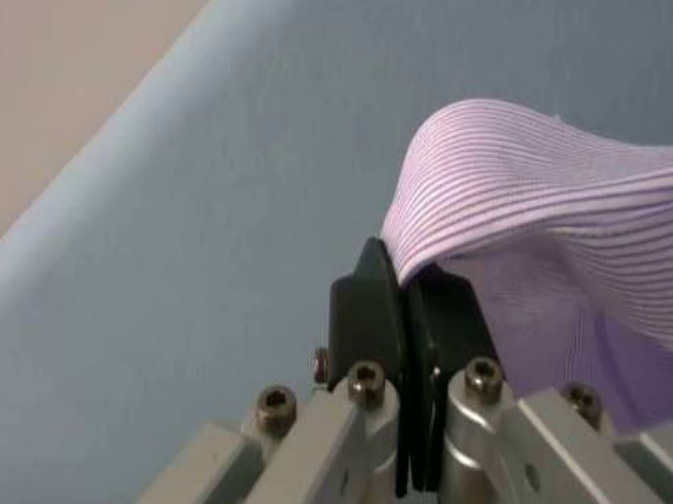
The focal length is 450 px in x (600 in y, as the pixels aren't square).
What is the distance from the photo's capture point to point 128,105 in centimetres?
47.9

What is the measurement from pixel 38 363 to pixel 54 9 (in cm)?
33.8

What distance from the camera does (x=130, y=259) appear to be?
510 mm

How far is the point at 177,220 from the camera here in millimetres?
484

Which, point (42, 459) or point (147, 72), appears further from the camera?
point (42, 459)

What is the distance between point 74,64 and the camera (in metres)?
0.51

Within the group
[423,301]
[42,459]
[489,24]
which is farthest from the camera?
[42,459]

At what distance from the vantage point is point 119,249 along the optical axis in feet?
1.66

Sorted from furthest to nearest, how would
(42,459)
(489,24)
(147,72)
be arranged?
(42,459) > (147,72) > (489,24)

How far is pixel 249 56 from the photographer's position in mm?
407

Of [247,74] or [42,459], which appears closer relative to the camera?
[247,74]

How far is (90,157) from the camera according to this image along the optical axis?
19.55 inches

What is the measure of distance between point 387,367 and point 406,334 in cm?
1.7

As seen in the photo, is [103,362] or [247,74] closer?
[247,74]

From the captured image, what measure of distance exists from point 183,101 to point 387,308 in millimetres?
379

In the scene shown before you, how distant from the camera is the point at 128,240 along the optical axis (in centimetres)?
50.0

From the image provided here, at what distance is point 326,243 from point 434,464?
1.263ft

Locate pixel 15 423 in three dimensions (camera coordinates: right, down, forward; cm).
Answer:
(-46.8, 18.8, 65.6)

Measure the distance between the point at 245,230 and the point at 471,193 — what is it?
38.2 centimetres

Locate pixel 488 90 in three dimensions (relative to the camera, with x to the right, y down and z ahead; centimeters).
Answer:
(13.6, -10.8, 40.1)

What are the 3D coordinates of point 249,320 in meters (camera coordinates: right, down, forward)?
(-0.103, 0.062, 0.539)

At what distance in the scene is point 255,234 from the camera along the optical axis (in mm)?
484

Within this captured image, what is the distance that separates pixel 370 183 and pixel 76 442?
54.6cm
